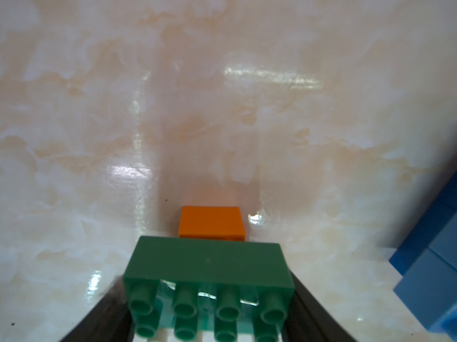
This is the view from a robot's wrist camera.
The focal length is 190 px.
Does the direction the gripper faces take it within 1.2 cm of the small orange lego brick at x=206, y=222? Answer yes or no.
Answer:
no
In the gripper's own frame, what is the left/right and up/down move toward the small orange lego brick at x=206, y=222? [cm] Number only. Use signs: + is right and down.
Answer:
[0.1, -2.2]
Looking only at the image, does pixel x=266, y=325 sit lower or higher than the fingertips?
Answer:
lower
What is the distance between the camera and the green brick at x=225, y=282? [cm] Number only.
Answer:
6.6
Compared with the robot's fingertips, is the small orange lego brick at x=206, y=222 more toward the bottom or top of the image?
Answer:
top
